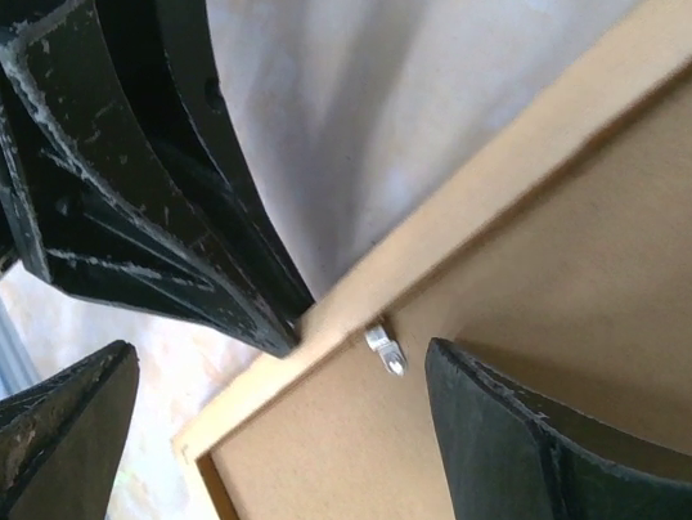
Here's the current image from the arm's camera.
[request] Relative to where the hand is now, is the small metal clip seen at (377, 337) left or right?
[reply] right
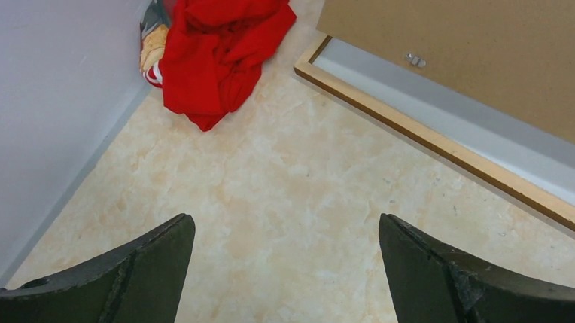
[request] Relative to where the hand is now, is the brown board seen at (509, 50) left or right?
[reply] right
